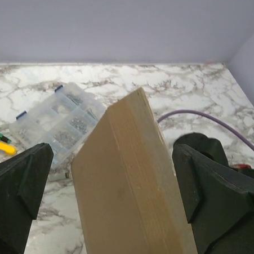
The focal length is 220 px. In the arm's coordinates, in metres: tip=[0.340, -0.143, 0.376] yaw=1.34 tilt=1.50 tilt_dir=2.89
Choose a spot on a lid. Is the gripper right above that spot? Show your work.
Lid: pixel (126, 175)
Where the gripper would land: (66, 233)
Error right in the image ≈ 0.049 m
Error up in the image ≈ 0.033 m
Image right, in the arm's axes = (cos(yaw), sin(yaw)) = (cos(1.34), sin(1.34)) = (0.229, 0.973)
Image up, in the arm's axes = (-sin(yaw), cos(yaw)) = (-0.973, 0.229)
Move = error right × image right + error up × image up = 0.049 × (0.229, 0.973) + 0.033 × (-0.973, 0.229) = (-0.021, 0.055) m
Goal = tip + move = (0.340, -0.143) + (-0.021, 0.055) = (0.319, -0.088) m
Distance to move = √((-0.021)² + 0.055²) = 0.059 m
Lined up (within 0.02 m)? 0.059 ≥ 0.02, so no
